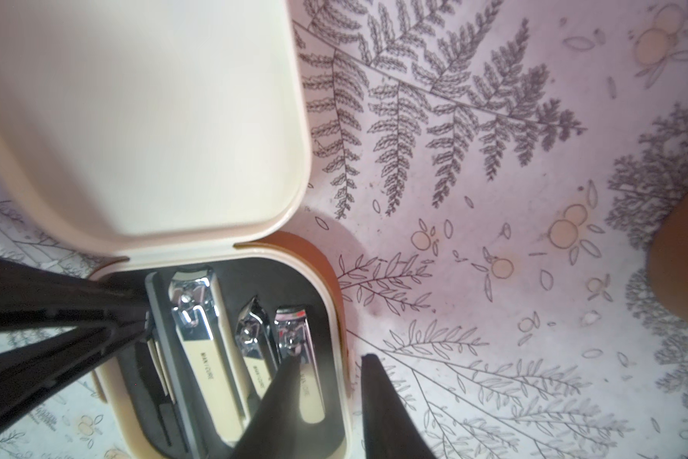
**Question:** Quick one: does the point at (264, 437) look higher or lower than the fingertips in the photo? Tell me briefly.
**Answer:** The point at (264, 437) is lower in the photo.

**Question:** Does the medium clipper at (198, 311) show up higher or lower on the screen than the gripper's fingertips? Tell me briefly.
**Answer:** In the photo, the medium clipper at (198, 311) appears higher than the gripper's fingertips.

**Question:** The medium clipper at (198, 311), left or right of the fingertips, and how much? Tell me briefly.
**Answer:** Roughly 4.7 cm left.

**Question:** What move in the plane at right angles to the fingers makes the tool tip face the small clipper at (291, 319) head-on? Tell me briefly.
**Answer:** 1.4 cm left and 1.9 cm up.

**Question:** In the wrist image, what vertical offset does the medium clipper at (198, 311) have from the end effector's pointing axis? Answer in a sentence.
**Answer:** Jog 2.2 cm up.

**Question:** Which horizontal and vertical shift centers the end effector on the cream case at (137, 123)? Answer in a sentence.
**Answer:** Move 6.0 cm left and 7.9 cm up.

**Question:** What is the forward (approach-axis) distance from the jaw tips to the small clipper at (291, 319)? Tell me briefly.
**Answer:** 0.6 cm forward.

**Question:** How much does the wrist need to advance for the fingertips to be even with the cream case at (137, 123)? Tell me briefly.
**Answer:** About 2.1 cm, forward only.

